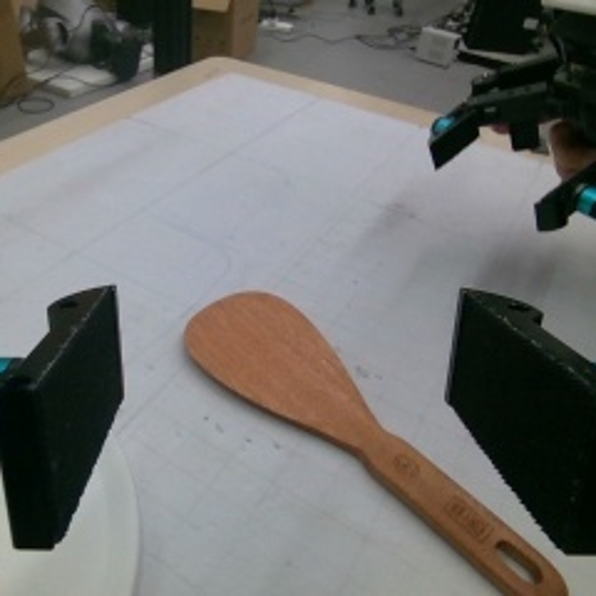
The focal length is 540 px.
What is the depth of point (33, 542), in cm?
7.3
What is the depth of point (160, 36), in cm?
141.4
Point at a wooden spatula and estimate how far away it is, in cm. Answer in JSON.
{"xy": [257, 343], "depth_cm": 31.4}
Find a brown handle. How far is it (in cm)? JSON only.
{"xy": [502, 555], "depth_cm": 23.2}
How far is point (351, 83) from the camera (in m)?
2.570
